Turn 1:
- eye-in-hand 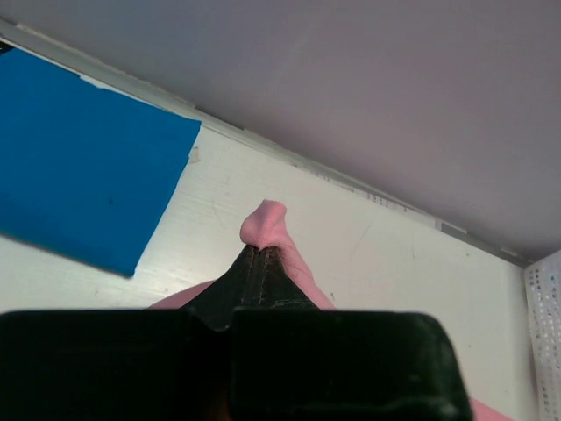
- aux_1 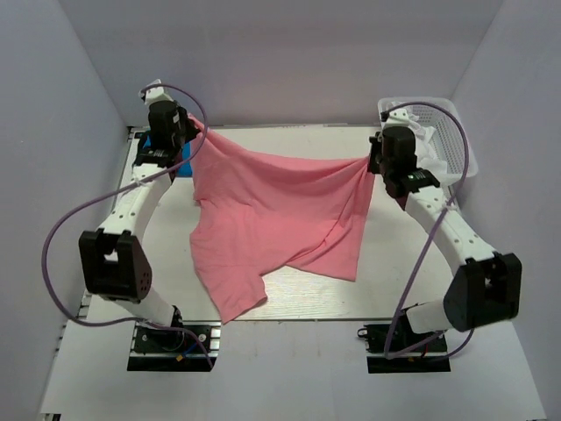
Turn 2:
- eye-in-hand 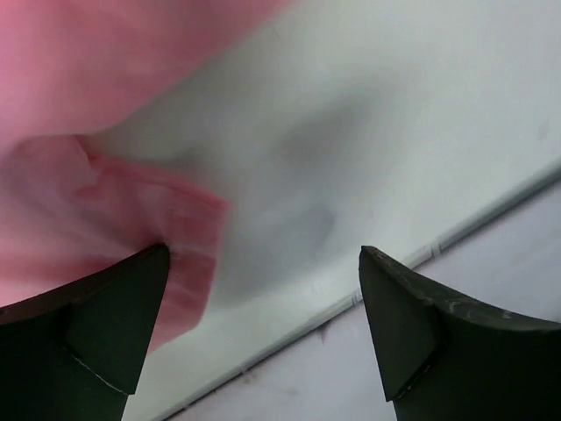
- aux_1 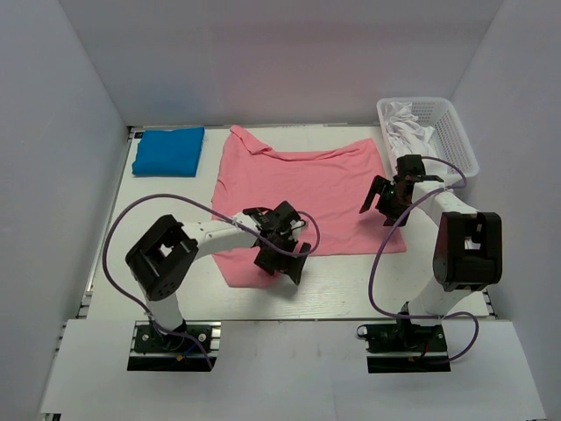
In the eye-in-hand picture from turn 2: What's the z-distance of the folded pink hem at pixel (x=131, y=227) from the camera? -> Approx. 134 mm.
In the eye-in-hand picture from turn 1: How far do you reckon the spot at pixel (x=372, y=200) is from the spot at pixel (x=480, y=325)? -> Approx. 279 mm.
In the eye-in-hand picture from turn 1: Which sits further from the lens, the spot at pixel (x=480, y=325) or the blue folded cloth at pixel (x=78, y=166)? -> The spot at pixel (x=480, y=325).
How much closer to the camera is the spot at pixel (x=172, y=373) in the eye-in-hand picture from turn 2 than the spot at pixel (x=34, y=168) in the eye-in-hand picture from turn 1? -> 117 mm.
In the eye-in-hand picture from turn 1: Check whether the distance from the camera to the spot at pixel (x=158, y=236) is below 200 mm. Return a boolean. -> False
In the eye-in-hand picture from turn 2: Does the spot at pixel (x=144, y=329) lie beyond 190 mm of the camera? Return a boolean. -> False
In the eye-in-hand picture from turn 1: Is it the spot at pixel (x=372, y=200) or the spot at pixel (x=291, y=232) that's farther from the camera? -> The spot at pixel (x=372, y=200).
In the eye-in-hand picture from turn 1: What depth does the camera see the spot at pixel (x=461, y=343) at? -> Approx. 541 mm.
